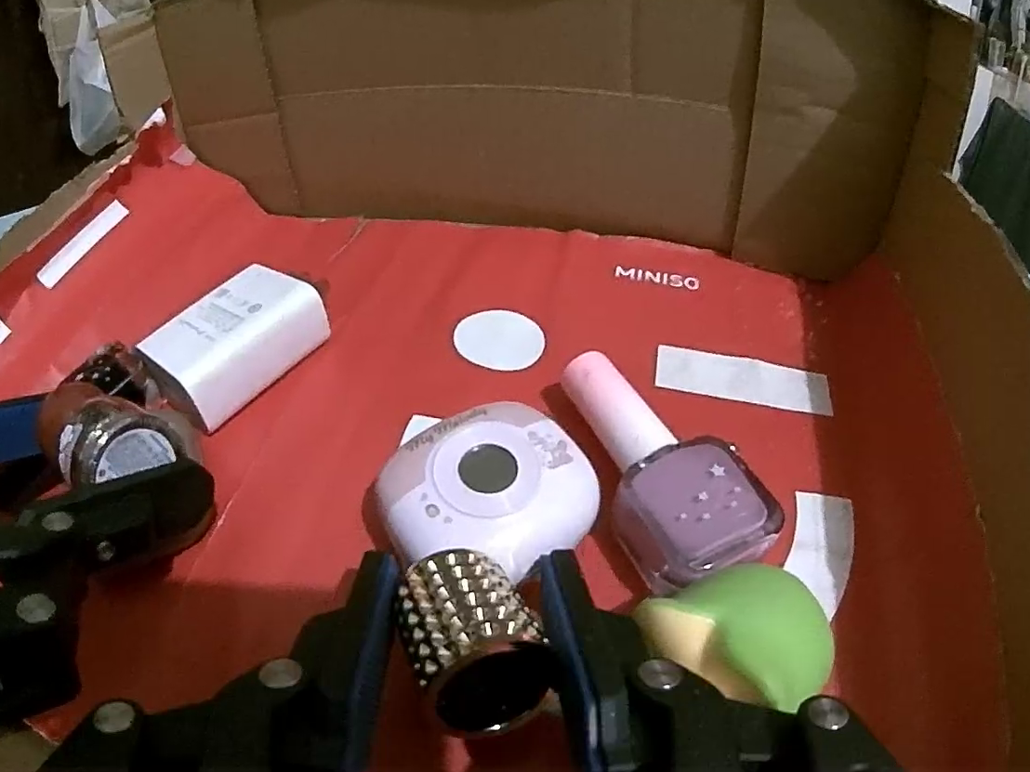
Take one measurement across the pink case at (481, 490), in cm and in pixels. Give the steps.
Real size ≈ 4.1 cm
Opposite edges: (439, 423), (531, 568)
Apparent size = sqrt((531 - 439)^2 + (568 - 423)^2) = 172 px
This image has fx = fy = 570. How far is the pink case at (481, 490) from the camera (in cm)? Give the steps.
Depth = focal length * real size / apparent size = 570 * 4.1 / 172 = 13.6 cm
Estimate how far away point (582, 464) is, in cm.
13.4
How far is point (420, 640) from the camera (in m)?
0.094
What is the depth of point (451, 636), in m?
0.090
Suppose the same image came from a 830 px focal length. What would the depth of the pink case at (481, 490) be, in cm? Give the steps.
Depth = focal length * real size / apparent size = 830 * 4.1 / 172 = 19.8 cm
